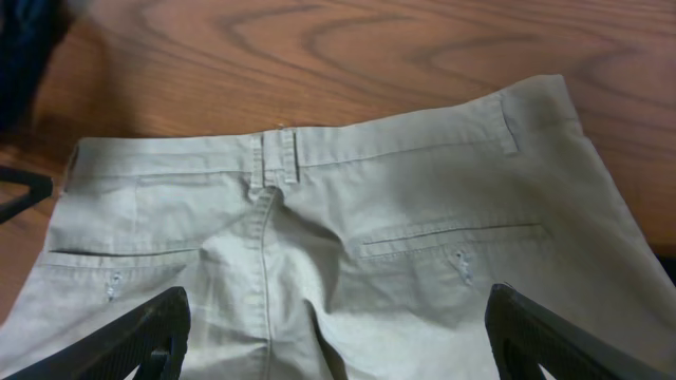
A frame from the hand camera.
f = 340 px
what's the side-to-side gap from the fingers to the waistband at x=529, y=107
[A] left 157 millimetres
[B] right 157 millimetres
B
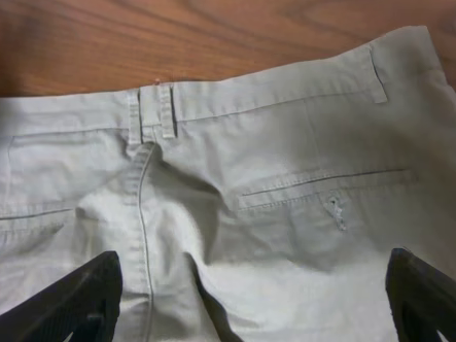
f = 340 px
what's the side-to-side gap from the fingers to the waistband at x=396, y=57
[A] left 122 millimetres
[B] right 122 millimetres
B
